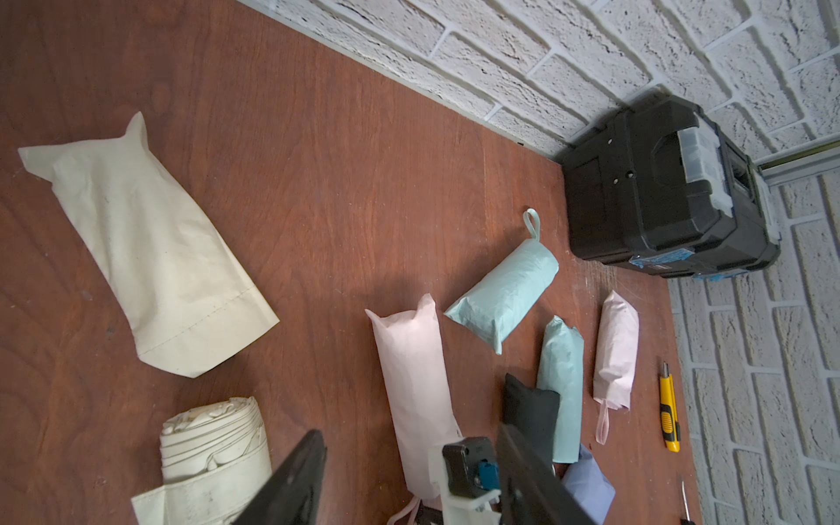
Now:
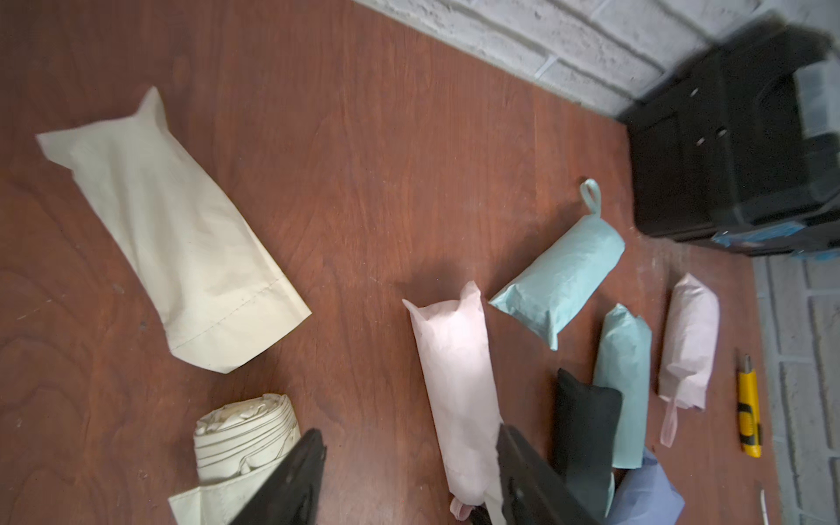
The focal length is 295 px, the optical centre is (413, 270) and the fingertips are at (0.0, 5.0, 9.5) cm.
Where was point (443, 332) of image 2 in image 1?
[401, 339]
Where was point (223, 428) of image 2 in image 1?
[191, 427]
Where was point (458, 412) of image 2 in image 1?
[415, 413]
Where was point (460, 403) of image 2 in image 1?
[417, 404]
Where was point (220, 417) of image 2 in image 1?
[188, 417]
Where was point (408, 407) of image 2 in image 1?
[369, 410]
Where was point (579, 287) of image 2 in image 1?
[520, 300]
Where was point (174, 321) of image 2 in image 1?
[144, 326]
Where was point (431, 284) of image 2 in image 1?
[392, 297]
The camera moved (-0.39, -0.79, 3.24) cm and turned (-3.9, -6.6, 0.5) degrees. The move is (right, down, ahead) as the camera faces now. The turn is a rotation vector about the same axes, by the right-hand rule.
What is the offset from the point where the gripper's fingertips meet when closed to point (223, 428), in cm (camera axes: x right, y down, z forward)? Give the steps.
Match in image 1: (191, 427)
Lens distortion: small
With the camera's turn undone = (191, 427) rotated by (3.9, 6.6, -0.5) degrees = (247, 394)
Shift in y = 394 - 428 = -34 px
Pixels from centre = 394 - 270 = 124 px
Depth = (focal length * move down - pixels from centre * move ahead) / shift = (295 * (-0.79) - 124 * 3.24) / (-34) = (-233.05 - 401.76) / (-34) = -634.81 / (-34) = 18.7 cm
Right of the camera ~ -12.1 cm
Down from the camera ~ 9.4 cm
Offset = (right, down, depth) - fingertips = (-12.1, 9.4, 18.7) - (0.0, 5.0, 9.5) = (-12.1, 4.4, 9.2) cm
Between the fingers? no
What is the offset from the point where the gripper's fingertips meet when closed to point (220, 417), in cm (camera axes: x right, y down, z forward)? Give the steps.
Match in image 1: (188, 417)
Lens distortion: small
With the camera's turn undone = (188, 417) rotated by (3.9, 6.6, -0.5) degrees = (244, 385)
Shift in y = 385 - 417 = -32 px
Pixels from centre = 385 - 270 = 115 px
Depth = (focal length * move down - pixels from centre * move ahead) / shift = (295 * (-0.79) - 115 * 3.24) / (-32) = (-233.05 - 372.6) / (-32) = -605.65 / (-32) = 18.9 cm
Right of the camera ~ -12.4 cm
Down from the camera ~ 8.8 cm
Offset = (right, down, depth) - fingertips = (-12.4, 8.8, 18.9) - (0.0, 5.0, 9.5) = (-12.4, 3.8, 9.4) cm
Between the fingers? no
